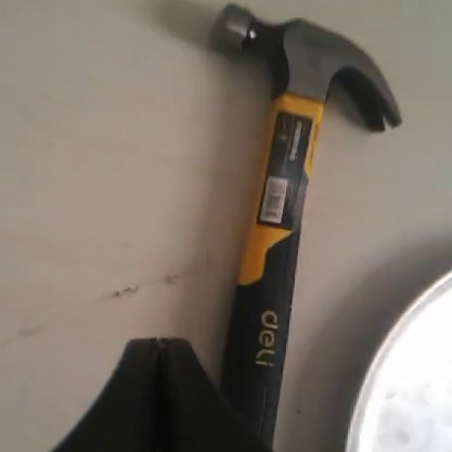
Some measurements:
**Question:** How much lateral travel brings the tool tip in line with the hammer handle at x=259, y=322 (metres)?
**Answer:** 0.048 right

**Question:** I want to know how far the hammer handle at x=259, y=322 is from the camera. I need it in metres. Number only.
**Answer:** 0.256

